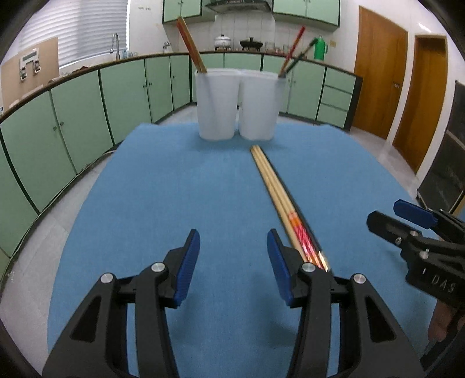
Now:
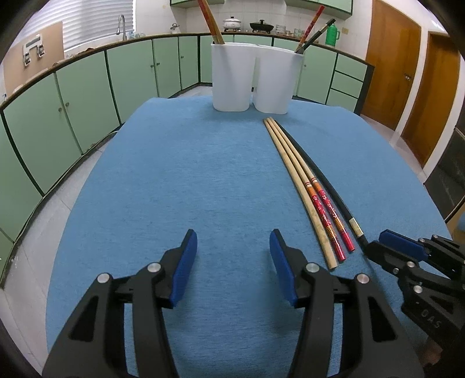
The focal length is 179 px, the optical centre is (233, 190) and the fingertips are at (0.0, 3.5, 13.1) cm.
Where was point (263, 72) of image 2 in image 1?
[247, 99]
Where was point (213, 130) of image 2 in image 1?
[200, 160]
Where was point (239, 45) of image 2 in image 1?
[222, 74]
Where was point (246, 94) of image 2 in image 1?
[231, 122]
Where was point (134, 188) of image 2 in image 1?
[130, 209]
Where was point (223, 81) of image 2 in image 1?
[207, 110]
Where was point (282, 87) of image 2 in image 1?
[267, 112]
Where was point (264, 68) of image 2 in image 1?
[248, 95]
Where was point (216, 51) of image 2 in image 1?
[200, 81]
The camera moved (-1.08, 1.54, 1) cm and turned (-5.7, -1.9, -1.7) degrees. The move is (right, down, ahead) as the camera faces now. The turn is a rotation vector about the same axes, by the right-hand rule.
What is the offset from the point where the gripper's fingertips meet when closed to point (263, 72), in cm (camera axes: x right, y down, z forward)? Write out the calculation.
Match in image 1: (247, 99)
Lens distortion: too large to triangulate
Estimated depth ≈ 23.9 cm
Right of the camera ≈ 4.7 cm
Down from the camera ≈ -19.0 cm
From the fingertips = (right, down, depth) - fingertips = (4.7, -19.0, 23.9) - (0.0, 3.5, 13.1) = (4.7, -22.5, 10.8) cm
Between the fingers? no
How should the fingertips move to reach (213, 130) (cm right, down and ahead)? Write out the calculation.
Match in image 1: (200, 160)
Lens distortion: too large to triangulate
Estimated depth ≈ 24.5 cm
Right of the camera ≈ -2.9 cm
Down from the camera ≈ -8.5 cm
From the fingertips = (right, down, depth) - fingertips = (-2.9, -8.5, 24.5) - (0.0, 3.5, 13.1) = (-2.9, -12.0, 11.4) cm
Between the fingers? no
